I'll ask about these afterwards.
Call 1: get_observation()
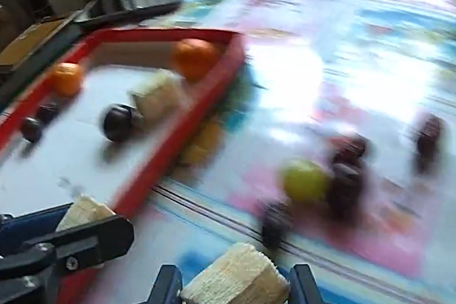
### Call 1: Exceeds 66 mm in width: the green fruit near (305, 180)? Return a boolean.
false

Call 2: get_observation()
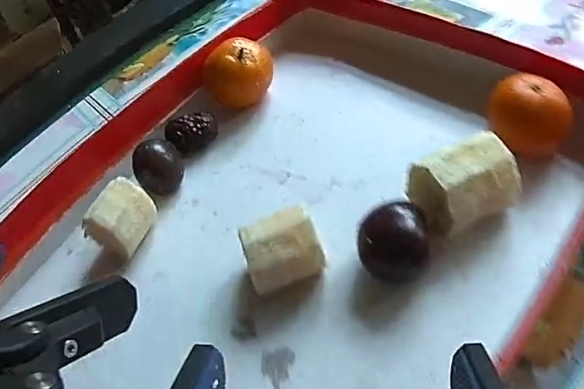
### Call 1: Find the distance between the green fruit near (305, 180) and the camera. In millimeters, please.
196

